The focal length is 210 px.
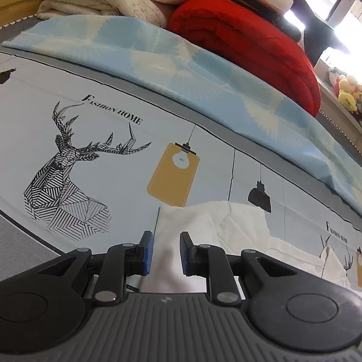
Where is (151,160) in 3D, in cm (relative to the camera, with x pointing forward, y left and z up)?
(32.3, 4.7, 3.2)

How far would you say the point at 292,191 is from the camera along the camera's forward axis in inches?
17.00

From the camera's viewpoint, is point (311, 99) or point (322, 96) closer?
point (311, 99)

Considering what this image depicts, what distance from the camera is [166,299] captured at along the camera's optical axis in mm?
59

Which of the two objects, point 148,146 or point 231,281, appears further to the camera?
point 148,146

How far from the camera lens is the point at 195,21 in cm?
46.8

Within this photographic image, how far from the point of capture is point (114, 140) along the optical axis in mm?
318

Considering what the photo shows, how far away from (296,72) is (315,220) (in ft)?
1.389

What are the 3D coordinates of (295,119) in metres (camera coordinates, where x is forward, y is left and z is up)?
(0.574, -0.371, 0.198)

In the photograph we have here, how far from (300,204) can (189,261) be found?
1.375ft

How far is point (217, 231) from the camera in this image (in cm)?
27.9

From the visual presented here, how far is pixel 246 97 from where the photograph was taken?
1.763ft

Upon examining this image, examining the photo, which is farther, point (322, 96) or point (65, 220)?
point (322, 96)

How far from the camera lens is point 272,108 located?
1.853 ft

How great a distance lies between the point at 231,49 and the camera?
1.677ft

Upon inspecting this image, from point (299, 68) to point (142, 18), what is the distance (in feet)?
1.582

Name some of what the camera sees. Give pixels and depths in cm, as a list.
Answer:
- printed bedsheet (90, 91): 36.1 cm
- white garment (201, 219): 26.5 cm
- pale printed sheet (34, 117): 28.0 cm

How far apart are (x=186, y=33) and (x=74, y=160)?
1.673ft
